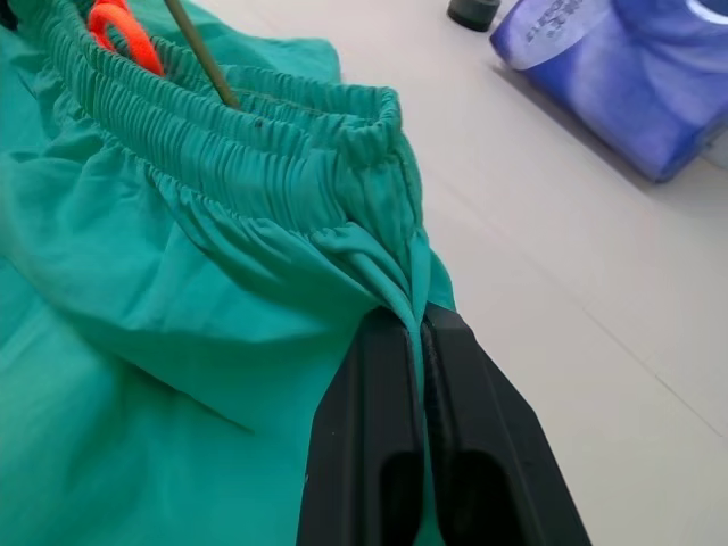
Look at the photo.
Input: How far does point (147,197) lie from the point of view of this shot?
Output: About 0.135m
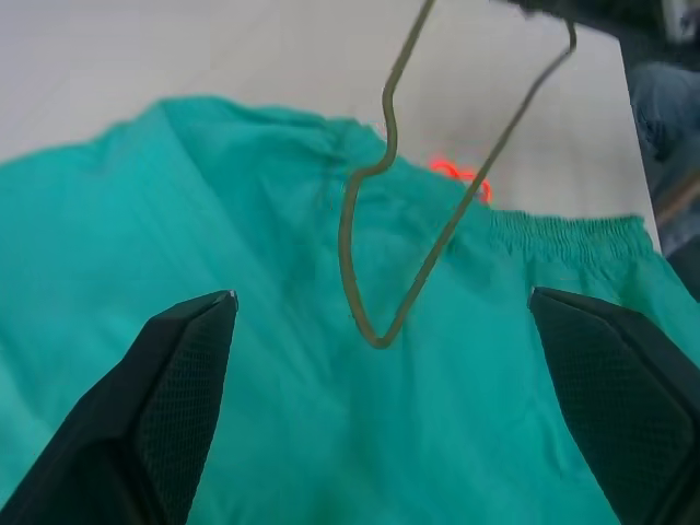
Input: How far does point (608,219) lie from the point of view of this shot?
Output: About 0.280m
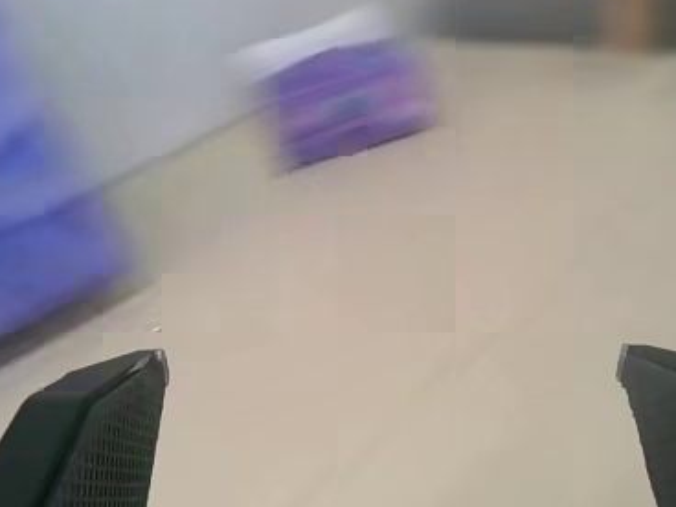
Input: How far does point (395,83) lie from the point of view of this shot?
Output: About 0.590m
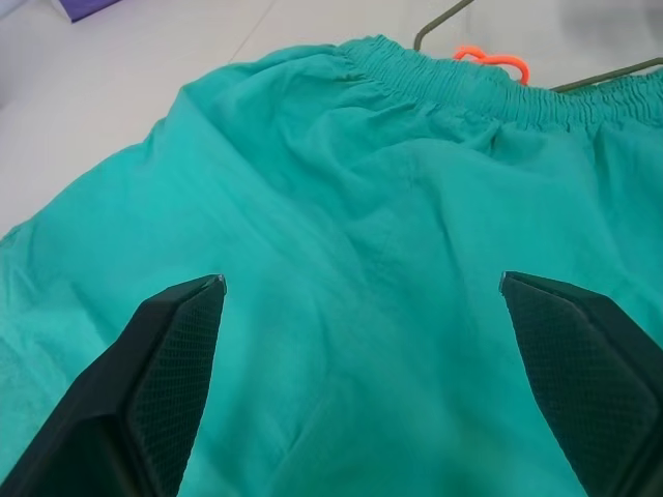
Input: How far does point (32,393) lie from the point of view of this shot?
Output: About 0.167m
